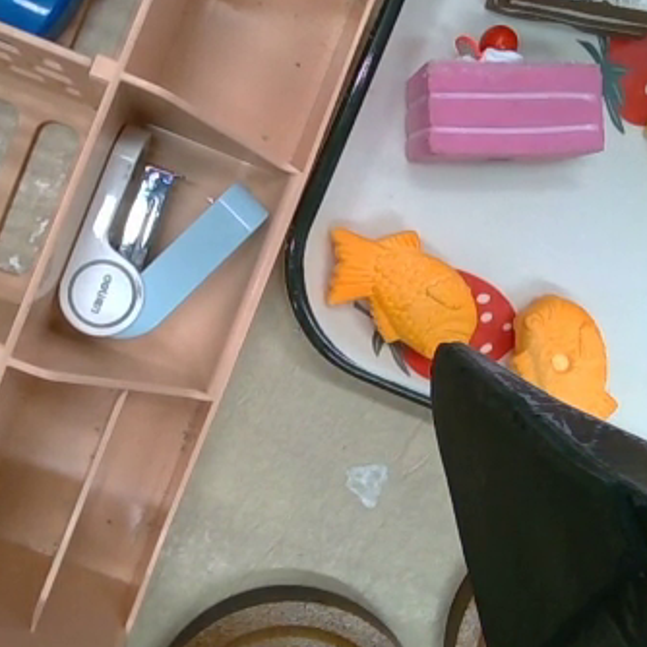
Q1. To push the pink cake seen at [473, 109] off the nearer of the photo's left and right edges, which side of it do I poke, left or right?
A1. left

Q2. Which of the pink cake or the orange fish sweet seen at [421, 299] survives longer if the picture is cropped upward from its bottom?
A2. the pink cake

Q3. Cropping away the lower part of the picture bit by bit, which of the orange fish sweet or the pink cake is the last to remain?
A3. the pink cake

Q4. If the pink cake were slid sideways to the nearer side edge of the photo, which edge would it reach, left or right?
A4. right

